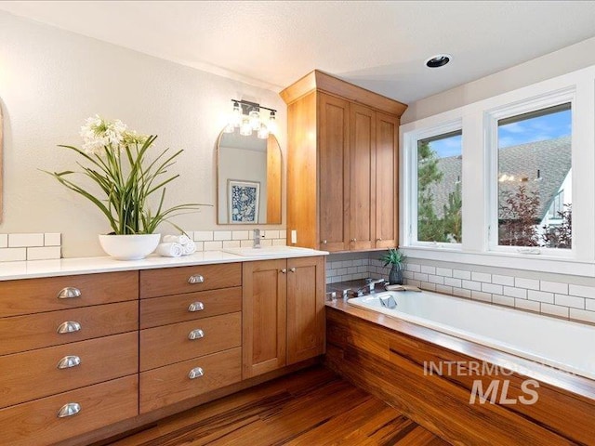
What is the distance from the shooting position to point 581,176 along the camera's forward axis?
1936 mm

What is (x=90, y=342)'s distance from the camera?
1453mm

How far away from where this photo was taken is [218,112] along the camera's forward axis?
242cm

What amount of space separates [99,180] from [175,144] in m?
0.63

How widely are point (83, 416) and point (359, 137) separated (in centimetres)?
275

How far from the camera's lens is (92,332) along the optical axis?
146 cm

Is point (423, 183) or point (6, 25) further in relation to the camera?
point (423, 183)

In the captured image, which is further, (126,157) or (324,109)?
(324,109)

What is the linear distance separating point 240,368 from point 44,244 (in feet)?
4.75

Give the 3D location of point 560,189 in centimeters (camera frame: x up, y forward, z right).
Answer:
(25, 211, 192)

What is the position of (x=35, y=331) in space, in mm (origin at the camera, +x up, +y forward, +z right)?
(-502, 1339, -1214)

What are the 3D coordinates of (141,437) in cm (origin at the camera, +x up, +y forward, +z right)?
(-118, 159, -86)

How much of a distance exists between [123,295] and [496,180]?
9.44 ft

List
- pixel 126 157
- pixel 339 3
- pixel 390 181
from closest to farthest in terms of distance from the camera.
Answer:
pixel 339 3 < pixel 126 157 < pixel 390 181

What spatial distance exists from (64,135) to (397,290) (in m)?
2.83

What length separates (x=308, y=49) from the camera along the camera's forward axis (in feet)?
6.73

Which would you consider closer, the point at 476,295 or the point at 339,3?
the point at 339,3

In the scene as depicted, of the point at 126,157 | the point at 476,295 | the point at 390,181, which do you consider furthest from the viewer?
the point at 390,181

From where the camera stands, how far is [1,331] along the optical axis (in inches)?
49.9

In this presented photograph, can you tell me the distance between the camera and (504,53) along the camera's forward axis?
210 cm

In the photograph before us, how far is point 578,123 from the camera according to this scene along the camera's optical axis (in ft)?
6.43

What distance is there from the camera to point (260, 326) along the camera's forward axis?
2.01 metres

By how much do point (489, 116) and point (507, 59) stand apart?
0.44 metres
